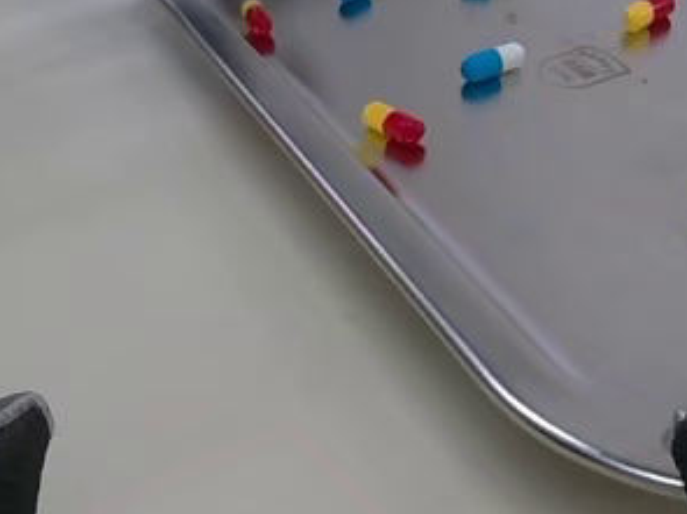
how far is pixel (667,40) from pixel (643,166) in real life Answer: Roughly 2.6 inches.
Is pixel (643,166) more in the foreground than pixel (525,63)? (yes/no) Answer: yes
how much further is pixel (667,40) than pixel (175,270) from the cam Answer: 2.3 inches.
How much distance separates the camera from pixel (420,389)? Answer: It's 7.1 inches away.
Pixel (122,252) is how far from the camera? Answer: The camera is 9.1 inches from pixel (122,252).
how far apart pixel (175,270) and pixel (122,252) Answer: They're about 0.7 inches apart.
